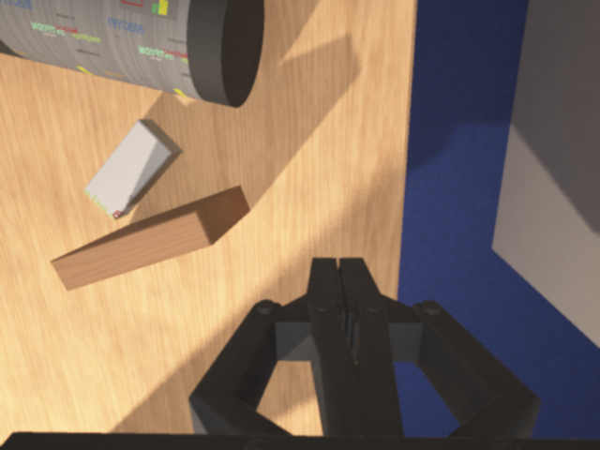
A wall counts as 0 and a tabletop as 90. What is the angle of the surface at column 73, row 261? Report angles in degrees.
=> About 89 deg.
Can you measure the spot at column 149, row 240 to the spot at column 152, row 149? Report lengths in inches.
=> About 2.7 inches.
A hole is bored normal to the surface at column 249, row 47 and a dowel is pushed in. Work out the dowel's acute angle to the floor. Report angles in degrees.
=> About 0 deg.
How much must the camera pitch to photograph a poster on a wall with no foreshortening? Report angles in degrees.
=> About 71 deg.
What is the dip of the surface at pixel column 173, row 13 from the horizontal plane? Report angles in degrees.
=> About 3 deg.
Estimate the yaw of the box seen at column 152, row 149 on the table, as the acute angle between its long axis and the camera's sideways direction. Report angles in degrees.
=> About 44 deg.
